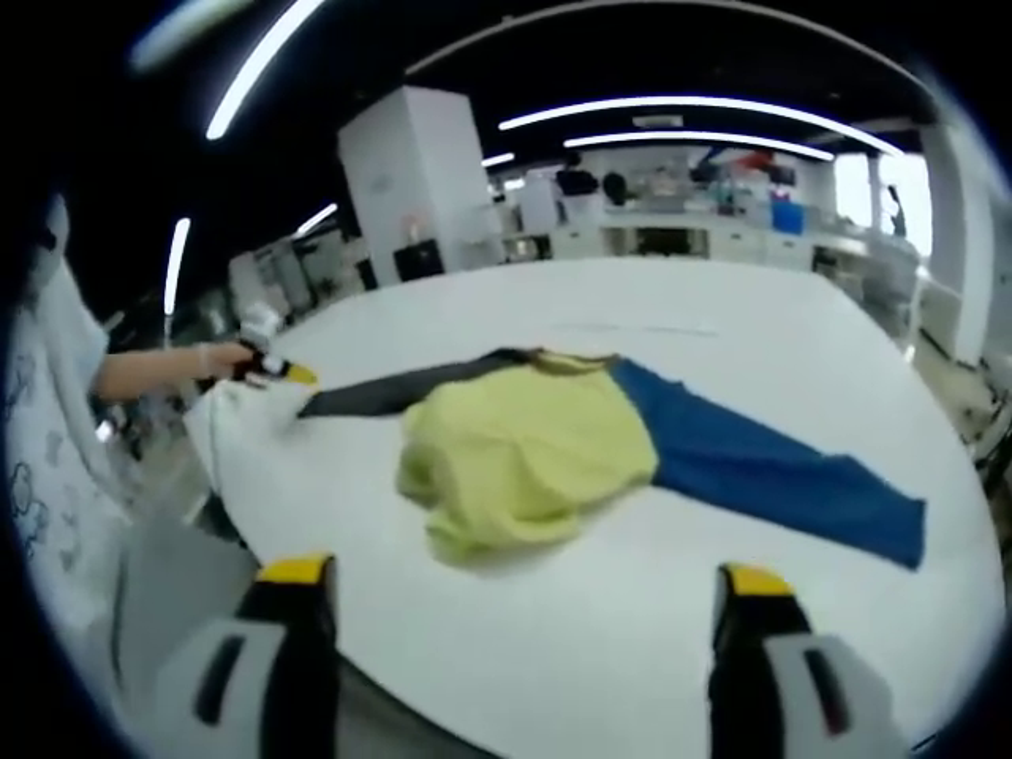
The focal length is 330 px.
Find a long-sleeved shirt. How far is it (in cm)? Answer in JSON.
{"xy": [388, 391], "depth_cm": 51.1}
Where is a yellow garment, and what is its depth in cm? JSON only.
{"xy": [522, 451], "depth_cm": 27.5}
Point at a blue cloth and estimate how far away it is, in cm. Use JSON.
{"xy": [775, 467], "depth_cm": 23.7}
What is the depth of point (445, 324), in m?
0.747
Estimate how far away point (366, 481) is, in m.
0.347
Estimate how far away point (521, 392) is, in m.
0.420
